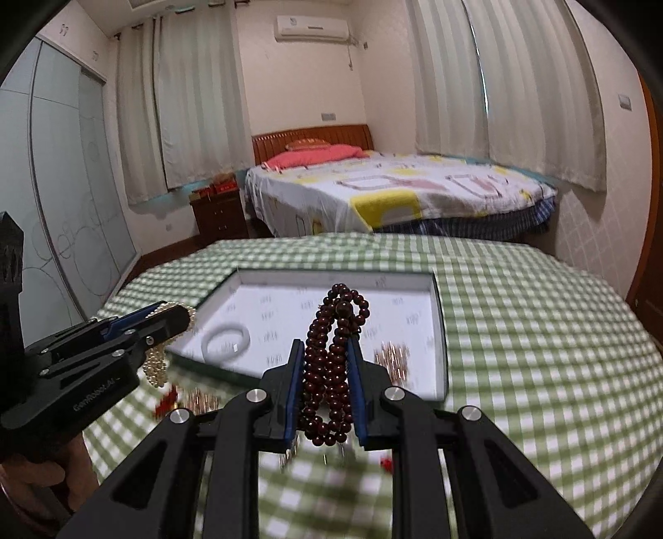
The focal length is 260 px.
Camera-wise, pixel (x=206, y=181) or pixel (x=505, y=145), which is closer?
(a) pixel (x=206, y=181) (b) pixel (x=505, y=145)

b

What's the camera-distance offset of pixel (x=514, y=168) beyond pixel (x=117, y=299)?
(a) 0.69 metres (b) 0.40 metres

a

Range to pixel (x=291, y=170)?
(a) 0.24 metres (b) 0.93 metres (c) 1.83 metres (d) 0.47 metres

c

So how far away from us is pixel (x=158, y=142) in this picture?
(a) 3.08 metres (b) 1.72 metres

b

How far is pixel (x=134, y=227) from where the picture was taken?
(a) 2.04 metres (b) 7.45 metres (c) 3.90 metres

a

